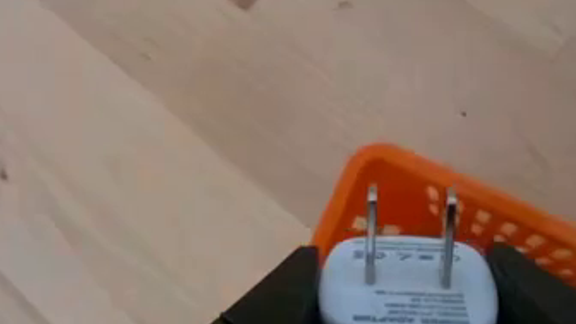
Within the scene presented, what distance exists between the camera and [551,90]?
172mm

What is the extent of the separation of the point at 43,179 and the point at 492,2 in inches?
7.20

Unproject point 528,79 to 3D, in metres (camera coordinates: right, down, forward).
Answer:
(0.079, -0.027, 0.175)

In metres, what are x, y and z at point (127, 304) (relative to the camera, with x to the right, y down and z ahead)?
(-0.059, 0.053, 0.214)

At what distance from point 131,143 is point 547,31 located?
156 mm

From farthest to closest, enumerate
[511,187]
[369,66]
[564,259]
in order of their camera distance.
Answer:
1. [369,66]
2. [511,187]
3. [564,259]

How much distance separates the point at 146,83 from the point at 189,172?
4.0 centimetres

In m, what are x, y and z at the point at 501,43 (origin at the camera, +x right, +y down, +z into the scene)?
(0.071, -0.039, 0.179)

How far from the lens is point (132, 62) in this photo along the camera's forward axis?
0.225 meters

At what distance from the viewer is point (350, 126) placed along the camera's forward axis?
19.3cm

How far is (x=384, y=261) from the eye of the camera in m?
0.092

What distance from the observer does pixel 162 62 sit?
22.1 cm

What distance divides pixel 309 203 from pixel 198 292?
0.053 meters

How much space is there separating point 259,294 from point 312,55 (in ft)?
0.431

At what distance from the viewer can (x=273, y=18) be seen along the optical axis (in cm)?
20.8

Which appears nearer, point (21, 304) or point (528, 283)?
point (528, 283)

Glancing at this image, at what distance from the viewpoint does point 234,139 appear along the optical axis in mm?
207

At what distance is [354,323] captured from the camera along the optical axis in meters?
0.082

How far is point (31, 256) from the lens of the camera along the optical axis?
0.758ft

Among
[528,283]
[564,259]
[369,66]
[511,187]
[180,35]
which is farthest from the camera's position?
[180,35]

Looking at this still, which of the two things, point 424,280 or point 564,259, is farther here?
point 564,259

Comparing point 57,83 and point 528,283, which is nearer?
point 528,283

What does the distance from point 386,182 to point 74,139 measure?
0.143m
